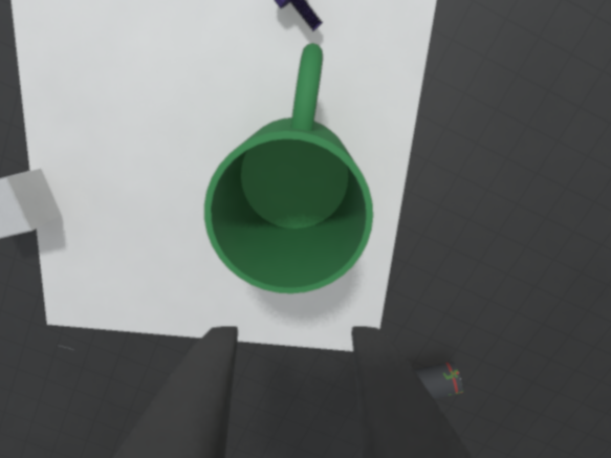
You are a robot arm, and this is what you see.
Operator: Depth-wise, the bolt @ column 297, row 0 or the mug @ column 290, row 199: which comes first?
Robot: The bolt.
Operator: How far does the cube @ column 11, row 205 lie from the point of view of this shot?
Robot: 23.2 centimeters.
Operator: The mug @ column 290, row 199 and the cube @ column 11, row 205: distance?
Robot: 15.9 centimeters.
